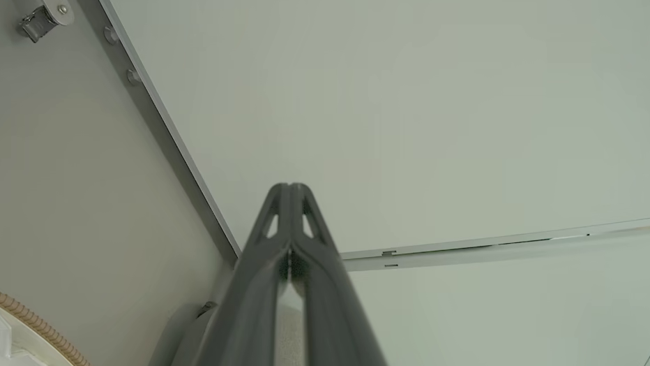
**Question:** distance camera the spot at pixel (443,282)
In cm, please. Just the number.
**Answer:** 97.9

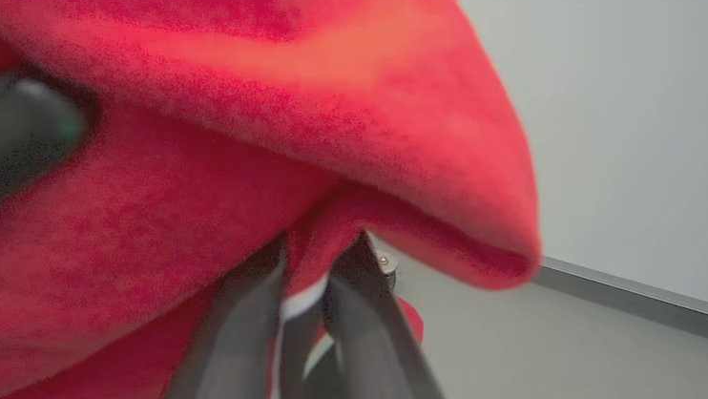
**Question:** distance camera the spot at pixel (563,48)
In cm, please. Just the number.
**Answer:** 58.5

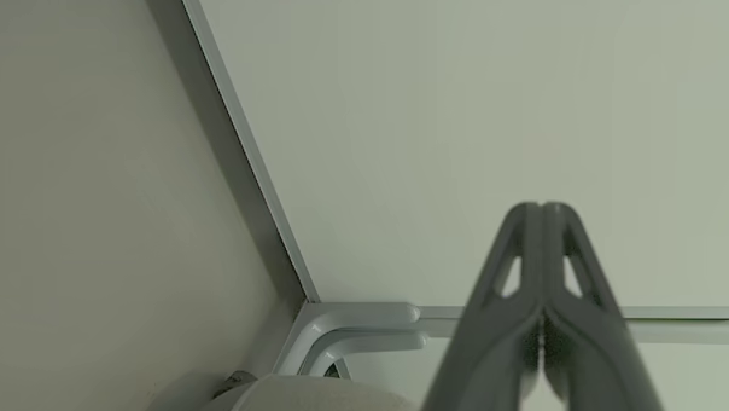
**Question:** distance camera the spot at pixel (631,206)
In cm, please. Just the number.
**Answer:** 70.7

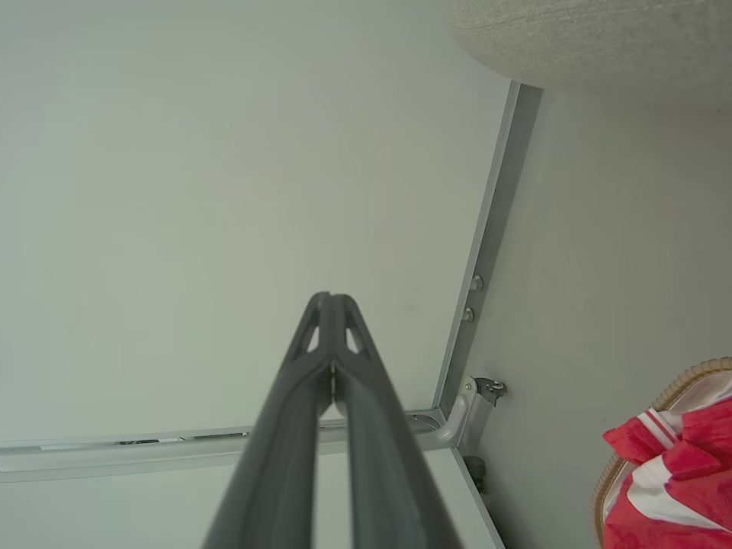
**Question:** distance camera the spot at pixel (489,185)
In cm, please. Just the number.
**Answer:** 76.7

